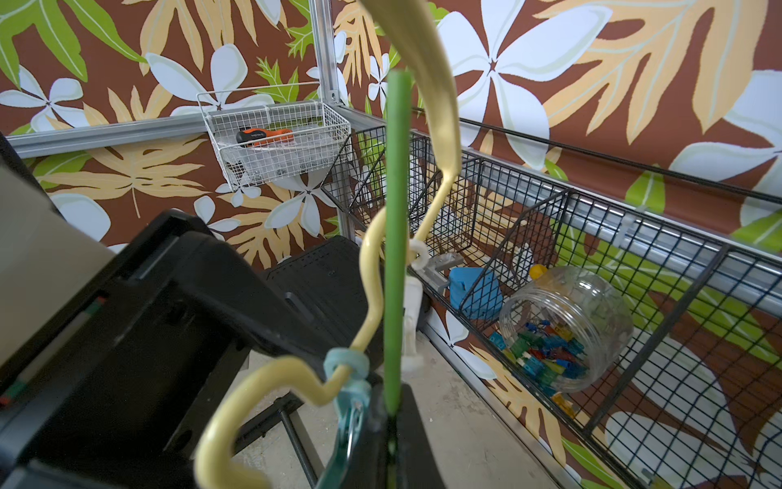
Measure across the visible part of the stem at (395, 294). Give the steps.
Actual size ≈ 8.1 cm
Edge pixels: (393, 419), (399, 71)
Size in the image = √((399 - 393)² + (419 - 71)²) = 348 px
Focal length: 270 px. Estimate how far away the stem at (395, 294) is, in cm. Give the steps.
Distance = focal length · actual size / size in the image = 270 · 8.1 / 348 = 6.3 cm
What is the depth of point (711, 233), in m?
0.21
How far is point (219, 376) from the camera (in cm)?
12.1
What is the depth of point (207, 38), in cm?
52.6
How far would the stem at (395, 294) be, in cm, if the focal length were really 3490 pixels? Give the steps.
Distance = focal length · actual size / size in the image = 3490 · 8.1 / 348 = 81.2 cm
